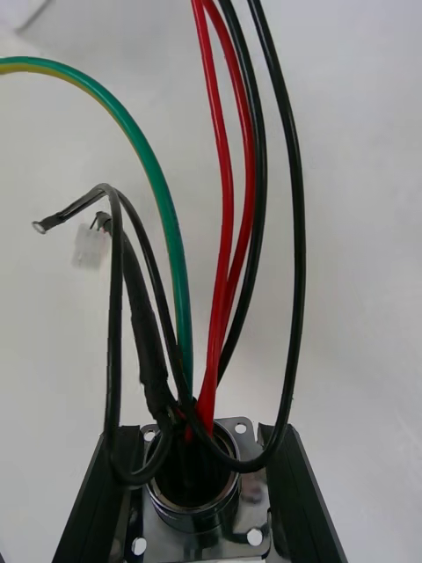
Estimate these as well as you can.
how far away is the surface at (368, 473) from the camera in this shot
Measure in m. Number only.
0.185
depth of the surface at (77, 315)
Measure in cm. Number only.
23.9
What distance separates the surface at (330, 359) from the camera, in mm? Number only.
195
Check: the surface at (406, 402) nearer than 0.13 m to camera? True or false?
False
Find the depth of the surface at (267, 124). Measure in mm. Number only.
218
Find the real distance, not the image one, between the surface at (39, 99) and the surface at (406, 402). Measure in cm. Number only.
32.4
